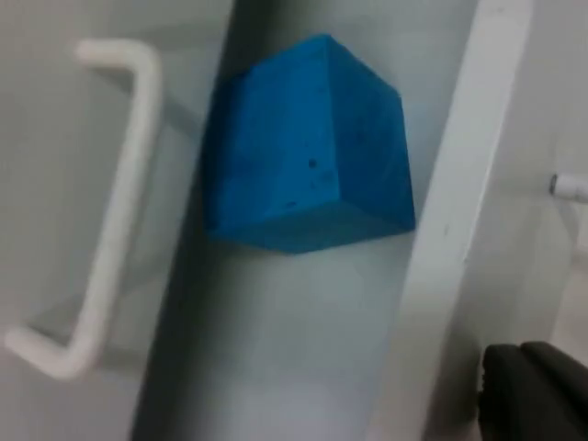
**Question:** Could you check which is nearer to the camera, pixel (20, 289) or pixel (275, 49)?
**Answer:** Pixel (20, 289), I think.

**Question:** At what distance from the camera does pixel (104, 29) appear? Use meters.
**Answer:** Around 0.129 metres.

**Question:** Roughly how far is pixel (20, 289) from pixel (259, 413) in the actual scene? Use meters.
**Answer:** ~0.128 metres

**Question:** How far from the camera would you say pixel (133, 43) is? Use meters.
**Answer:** It's about 0.118 metres away.

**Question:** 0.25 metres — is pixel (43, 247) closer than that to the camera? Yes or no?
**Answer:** Yes

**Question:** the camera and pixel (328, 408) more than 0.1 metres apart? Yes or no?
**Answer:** Yes

